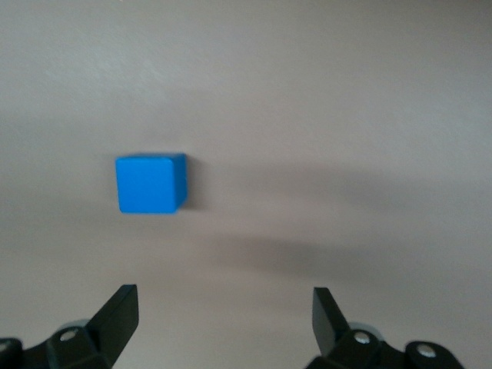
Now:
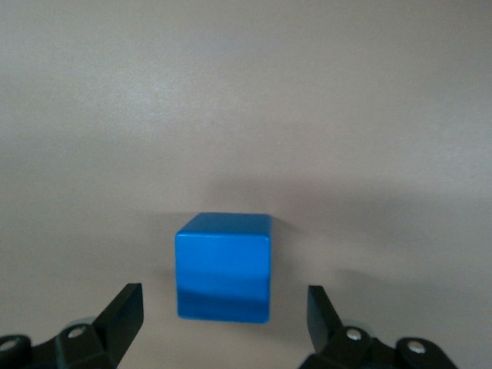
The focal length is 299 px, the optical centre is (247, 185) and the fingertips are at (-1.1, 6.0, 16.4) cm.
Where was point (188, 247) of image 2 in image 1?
[125, 170]
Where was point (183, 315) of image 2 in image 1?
[124, 211]
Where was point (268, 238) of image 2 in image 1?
[174, 162]
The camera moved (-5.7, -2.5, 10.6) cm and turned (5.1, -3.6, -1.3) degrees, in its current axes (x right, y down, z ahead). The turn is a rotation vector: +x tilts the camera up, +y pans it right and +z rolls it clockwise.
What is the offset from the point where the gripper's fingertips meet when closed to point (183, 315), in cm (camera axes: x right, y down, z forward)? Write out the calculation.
Same point in image 1: (124, 211)
Lens distortion: small
Without the rotation = (124, 211) rotated by (-5.1, 3.6, 1.3) degrees = (143, 235)
Shift in y = 235 - 315 = -80 px
Pixels from centre = 235 - 185 = 50 px
Depth = (focal length * move down - pixels from centre * move ahead) / shift = (299 * (-2.5) - 50 * 10.6) / (-80) = (-747.5 - 530) / (-80) = -1277.5 / (-80) = 16.0 cm
Right of the camera = (x - centre x) * depth / focal length = (183 - 247) * 16.0 / 299 = -3.4 cm
Down from the camera = (y - centre y) * depth / focal length = (315 - 185) * 16.0 / 299 = 7.0 cm
Offset = (right, down, depth) - fingertips = (-3.4, 7.0, 16.0) - (-1.1, 6.0, 16.4) = (-2.3, 1.0, -0.4) cm
Between the fingers? maybe
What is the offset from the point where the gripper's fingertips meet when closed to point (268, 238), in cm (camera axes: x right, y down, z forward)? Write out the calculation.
Same point in image 1: (174, 162)
Lens distortion: small
Without the rotation = (174, 162) rotated by (-5.1, 3.6, 1.3) degrees = (194, 187)
Shift in x = 194 - 268 = -74 px
Pixels from centre = 194 - 247 = -53 px
Depth = (focal length * move right - pixels from centre * move ahead) / shift = (299 * (-5.7) - (-53) * 10.6) / (-74) = (-1704.3 - (-561.8)) / (-74) = -1142.5 / (-74) = 15.4 cm
Right of the camera = (x - centre x) * depth / focal length = (268 - 247) * 15.4 / 299 = 1.1 cm
Down from the camera = (y - centre y) * depth / focal length = (238 - 185) * 15.4 / 299 = 2.7 cm
Offset = (right, down, depth) - fingertips = (1.1, 2.7, 15.4) - (-1.1, 6.0, 16.4) = (2.2, -3.3, -1.0) cm
Between the fingers? no
